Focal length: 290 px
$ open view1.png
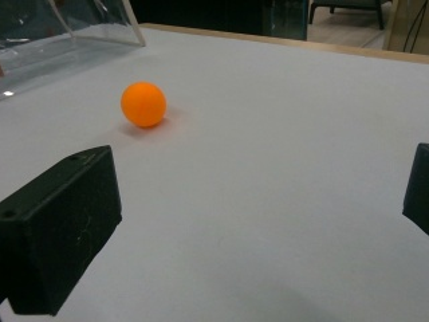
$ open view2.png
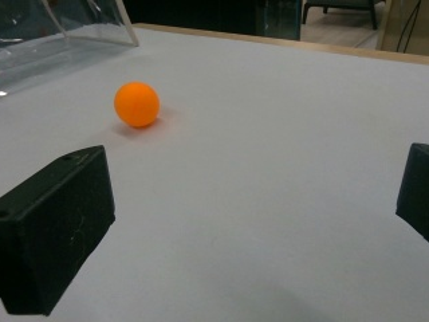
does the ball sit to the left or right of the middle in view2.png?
left

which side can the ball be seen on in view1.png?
left

